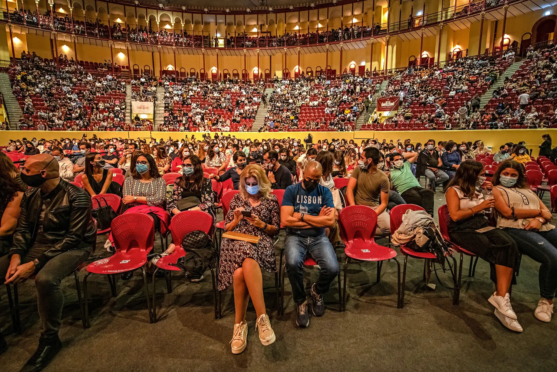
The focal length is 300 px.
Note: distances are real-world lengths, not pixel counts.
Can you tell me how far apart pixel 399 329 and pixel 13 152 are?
15.1 meters

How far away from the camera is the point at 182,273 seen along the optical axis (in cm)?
413

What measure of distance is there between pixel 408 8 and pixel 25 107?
30433 mm

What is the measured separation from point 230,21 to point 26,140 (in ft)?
80.7

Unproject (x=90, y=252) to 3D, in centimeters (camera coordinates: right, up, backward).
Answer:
(-194, -69, -309)

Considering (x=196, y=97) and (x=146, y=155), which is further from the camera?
(x=196, y=97)

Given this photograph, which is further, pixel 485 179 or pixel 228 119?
pixel 228 119

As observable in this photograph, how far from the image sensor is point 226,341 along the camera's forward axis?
9.02ft

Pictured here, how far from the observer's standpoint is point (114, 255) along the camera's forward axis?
3.39 metres

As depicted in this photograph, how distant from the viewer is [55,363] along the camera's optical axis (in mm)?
2482

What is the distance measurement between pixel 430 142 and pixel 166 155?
718 cm

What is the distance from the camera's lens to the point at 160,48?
3041 cm

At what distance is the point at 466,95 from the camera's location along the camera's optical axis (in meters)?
17.8

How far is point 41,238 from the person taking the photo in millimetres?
2930

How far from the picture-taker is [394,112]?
1991cm

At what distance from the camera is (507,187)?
337 cm

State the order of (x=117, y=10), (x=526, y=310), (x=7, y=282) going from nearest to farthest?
(x=7, y=282), (x=526, y=310), (x=117, y=10)

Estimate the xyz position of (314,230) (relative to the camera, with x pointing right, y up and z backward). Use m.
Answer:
(0.40, -0.49, -3.27)

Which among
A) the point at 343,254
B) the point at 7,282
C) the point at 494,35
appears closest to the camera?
the point at 7,282

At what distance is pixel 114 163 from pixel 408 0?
28.0 m

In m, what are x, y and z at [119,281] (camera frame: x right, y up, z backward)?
(-2.05, -1.23, -3.85)

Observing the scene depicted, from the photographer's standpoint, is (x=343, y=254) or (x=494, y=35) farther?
(x=494, y=35)

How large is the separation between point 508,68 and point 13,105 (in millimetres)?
32335
